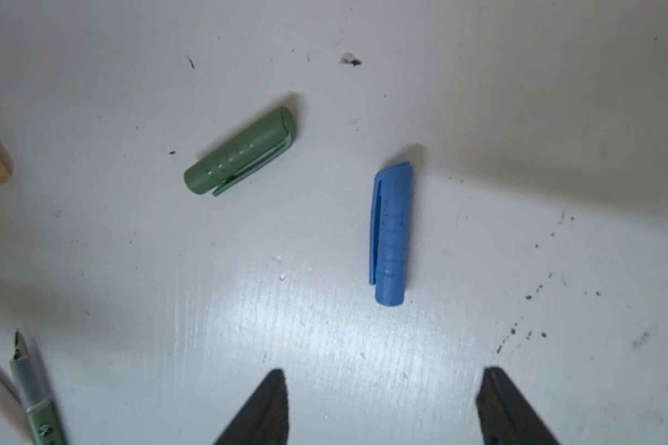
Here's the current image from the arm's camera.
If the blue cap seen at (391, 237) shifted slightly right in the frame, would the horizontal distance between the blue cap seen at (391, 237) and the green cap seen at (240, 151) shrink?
No.
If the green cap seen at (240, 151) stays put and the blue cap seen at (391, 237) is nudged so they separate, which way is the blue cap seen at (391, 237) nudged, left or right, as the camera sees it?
Right.
